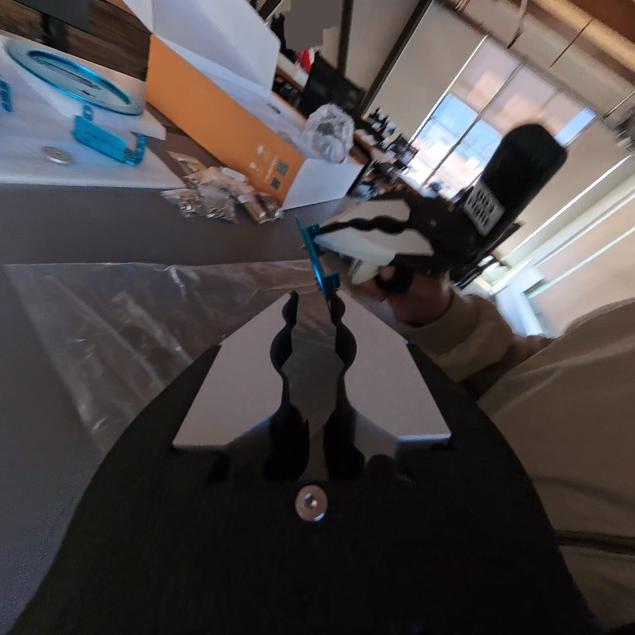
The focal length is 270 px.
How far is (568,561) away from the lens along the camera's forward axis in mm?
156

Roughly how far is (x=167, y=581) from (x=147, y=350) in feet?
0.532

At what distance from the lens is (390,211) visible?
0.230m

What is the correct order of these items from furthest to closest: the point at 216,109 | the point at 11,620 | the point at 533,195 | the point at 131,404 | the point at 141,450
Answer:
the point at 216,109 > the point at 533,195 > the point at 131,404 > the point at 11,620 > the point at 141,450

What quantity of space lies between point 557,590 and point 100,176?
36.9cm

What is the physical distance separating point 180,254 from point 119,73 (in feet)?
1.482

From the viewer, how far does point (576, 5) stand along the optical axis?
3.427m

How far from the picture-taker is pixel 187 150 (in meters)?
0.394

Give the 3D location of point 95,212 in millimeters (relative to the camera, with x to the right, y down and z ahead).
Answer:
(-189, -89, 227)

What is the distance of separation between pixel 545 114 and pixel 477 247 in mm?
6631

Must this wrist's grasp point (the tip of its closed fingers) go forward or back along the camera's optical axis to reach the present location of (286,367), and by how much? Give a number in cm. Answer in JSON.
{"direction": "forward", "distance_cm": 7.7}

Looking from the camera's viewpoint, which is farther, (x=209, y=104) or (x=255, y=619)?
(x=209, y=104)

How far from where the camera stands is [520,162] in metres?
0.191

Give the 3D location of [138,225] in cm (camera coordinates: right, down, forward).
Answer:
(-16.4, -8.5, 24.5)

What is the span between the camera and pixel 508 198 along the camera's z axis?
0.208 metres

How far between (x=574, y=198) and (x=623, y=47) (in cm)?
192.0

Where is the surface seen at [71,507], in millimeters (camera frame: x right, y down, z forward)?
(-107, 82, 116)

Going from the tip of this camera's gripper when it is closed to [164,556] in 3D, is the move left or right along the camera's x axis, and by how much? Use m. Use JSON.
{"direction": "left", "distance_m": 0.025}

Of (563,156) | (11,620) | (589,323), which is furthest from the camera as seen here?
(589,323)

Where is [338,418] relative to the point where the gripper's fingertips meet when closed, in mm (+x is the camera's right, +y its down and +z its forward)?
(18, 99, 71)

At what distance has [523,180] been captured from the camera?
19.3 cm

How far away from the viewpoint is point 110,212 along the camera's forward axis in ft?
0.774

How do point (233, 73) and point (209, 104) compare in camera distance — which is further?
point (233, 73)

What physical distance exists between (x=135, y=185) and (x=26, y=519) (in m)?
0.285

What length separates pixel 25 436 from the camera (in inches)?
4.79

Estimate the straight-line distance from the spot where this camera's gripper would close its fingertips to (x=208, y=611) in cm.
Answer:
12.9
